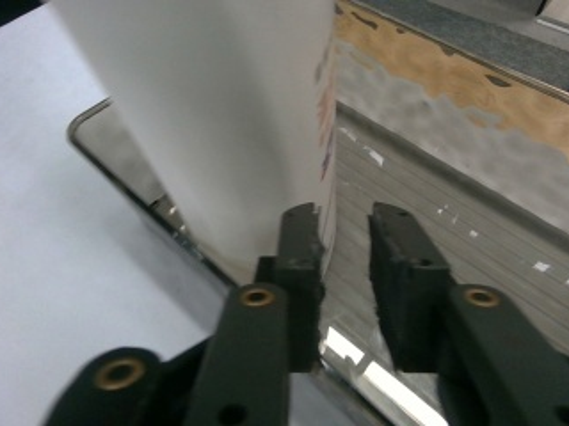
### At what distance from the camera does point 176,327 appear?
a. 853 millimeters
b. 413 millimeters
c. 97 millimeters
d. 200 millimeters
d

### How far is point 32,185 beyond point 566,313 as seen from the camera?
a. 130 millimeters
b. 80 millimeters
b

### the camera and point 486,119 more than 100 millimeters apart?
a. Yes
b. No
a

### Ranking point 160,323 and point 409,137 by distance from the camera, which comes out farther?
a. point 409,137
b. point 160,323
a

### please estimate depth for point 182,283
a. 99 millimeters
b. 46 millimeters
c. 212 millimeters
c

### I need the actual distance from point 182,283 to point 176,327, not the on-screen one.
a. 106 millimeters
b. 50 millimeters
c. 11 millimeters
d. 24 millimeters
d

